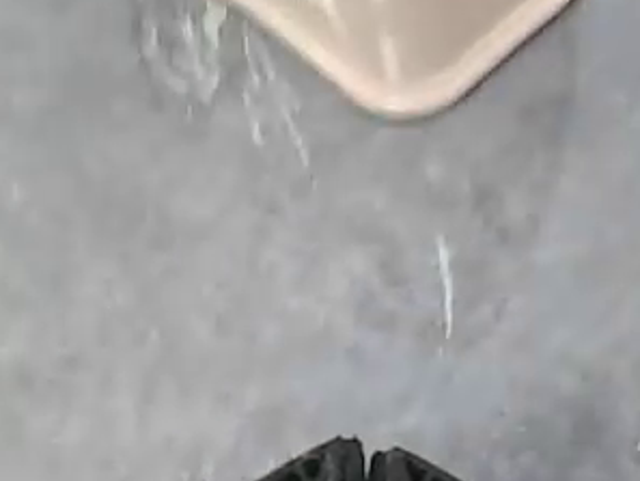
### Report the point-to-point distance between point x=522, y=281 and point x=11, y=212. Use centimeters. Return JSON.
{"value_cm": 12.5}

### Range to point x=636, y=3 (centimeters)? Return JSON.
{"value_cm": 23.8}

### farther from camera: point x=220, y=419 than point x=11, y=212? Return JSON.
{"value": false}

